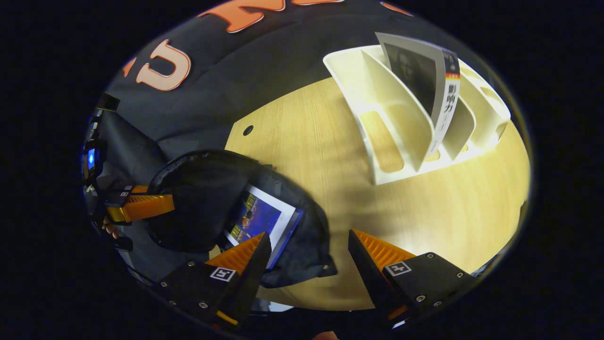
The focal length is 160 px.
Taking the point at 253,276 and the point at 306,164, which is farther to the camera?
the point at 306,164

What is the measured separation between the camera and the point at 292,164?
0.378 meters

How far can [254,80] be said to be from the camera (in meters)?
0.454

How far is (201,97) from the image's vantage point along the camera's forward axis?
1.526 feet

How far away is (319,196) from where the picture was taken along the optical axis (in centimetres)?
30.4

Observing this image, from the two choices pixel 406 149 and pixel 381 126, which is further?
pixel 381 126

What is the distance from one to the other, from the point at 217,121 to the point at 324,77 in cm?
56.7

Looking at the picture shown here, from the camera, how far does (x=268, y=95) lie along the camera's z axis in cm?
55.2

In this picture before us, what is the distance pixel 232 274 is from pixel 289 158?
348 mm

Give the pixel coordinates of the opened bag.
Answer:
[203, 203]

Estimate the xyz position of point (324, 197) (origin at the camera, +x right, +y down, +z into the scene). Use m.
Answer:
(0.043, 0.051, 0.297)

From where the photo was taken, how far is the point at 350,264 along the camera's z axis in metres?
0.213

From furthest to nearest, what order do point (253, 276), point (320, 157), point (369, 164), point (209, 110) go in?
point (209, 110) → point (320, 157) → point (369, 164) → point (253, 276)

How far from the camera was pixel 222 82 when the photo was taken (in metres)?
0.419

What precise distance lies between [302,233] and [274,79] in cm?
58.1

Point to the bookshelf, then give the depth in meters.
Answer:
(415, 123), 0.160 meters

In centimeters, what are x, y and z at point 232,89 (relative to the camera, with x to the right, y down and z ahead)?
(-28.5, -39.0, 47.3)

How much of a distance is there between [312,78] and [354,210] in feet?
1.801

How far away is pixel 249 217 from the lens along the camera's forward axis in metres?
0.310

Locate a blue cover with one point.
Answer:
(259,219)
